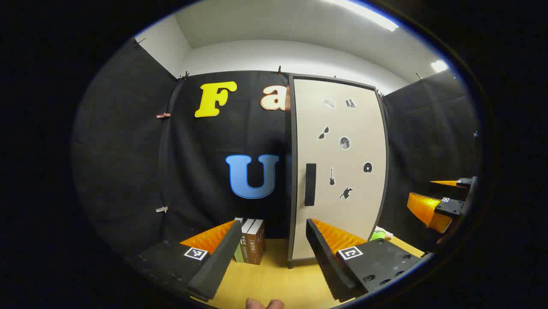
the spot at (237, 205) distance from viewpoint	81.5 centimeters.
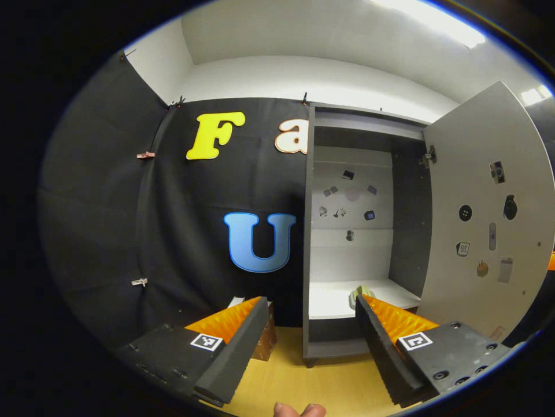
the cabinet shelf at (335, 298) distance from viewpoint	48.8 centimeters.
